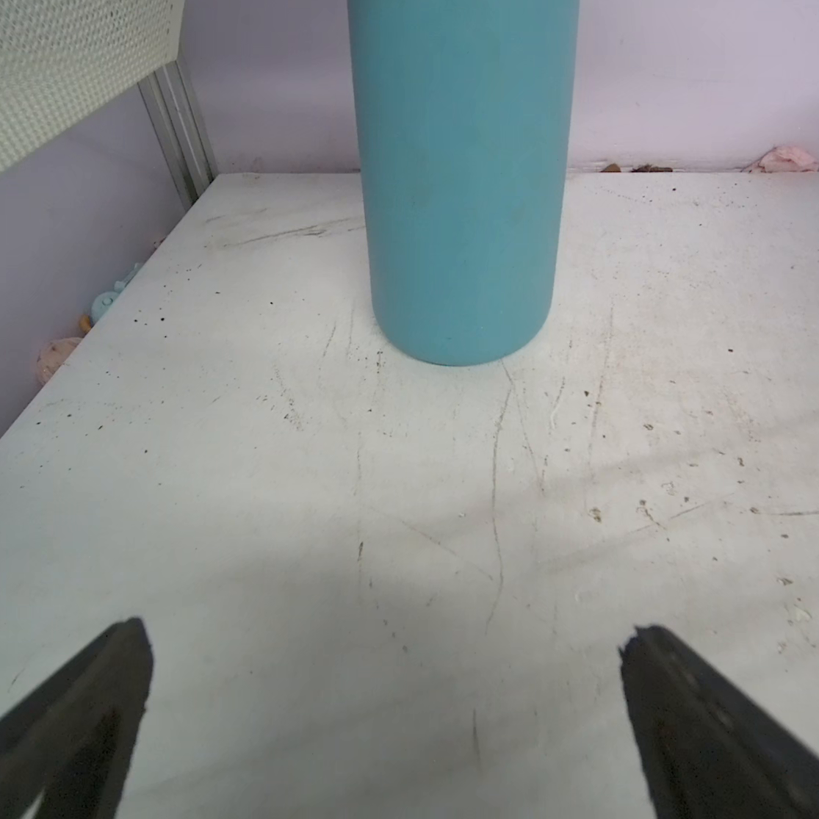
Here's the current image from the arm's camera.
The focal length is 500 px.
vertical offset of the teal vase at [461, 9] from the tool axis in the gripper's frame (centimetres)? Number only. Positive means down.
Answer:
-11.3
To grab the teal vase, do I steer left or right?
Answer:
right
What's the approach-axis offset to the teal vase from the fingertips (centimetres)? Number only.
Answer:
12.7
